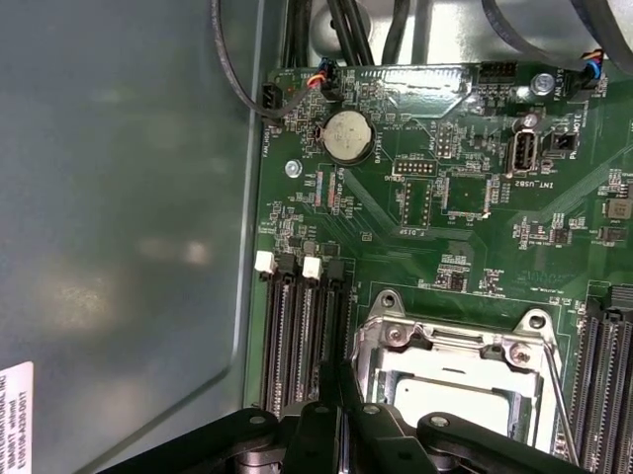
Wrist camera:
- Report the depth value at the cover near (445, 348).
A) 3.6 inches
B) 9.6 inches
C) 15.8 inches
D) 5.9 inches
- D
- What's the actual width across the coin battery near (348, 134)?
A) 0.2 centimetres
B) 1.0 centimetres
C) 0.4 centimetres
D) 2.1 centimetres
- D
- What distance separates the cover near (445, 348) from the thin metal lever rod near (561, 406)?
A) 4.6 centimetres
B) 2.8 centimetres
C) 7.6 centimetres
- A
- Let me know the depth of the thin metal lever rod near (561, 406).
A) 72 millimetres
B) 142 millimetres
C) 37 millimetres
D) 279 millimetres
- B
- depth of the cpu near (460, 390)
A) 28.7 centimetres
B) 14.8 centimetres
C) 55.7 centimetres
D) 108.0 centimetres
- B
